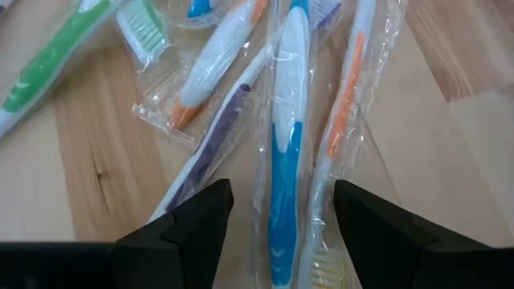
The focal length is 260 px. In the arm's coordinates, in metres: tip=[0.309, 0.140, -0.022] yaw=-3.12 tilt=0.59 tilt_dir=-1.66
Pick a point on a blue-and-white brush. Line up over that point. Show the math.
Blue-and-white brush: at (286, 152)
Where the gripper would land: (282, 190)
Gap right in the image ≈ -0.001 m
Gap up in the image ≈ 0.013 m
Image right, in the arm's axes = (cos(yaw), sin(yaw)) = (cos(-3.12), sin(-3.12)) = (-1.000, -0.022)
Image up, in the arm's axes = (-sin(yaw), cos(yaw)) = (0.022, -1.000)
Move = gap right × image right + gap up × image up = -0.001 × (-1.000, -0.022) + 0.013 × (0.022, -1.000) = (0.001, -0.013) m
New position = tip + move = (0.309, 0.140) + (0.001, -0.013) = (0.310, 0.127) m
Distance to move = √(0.001² + (-0.013)²) = 0.013 m
Lined up before moving (within 0.02 m)? 0.013 < 0.02, so yes
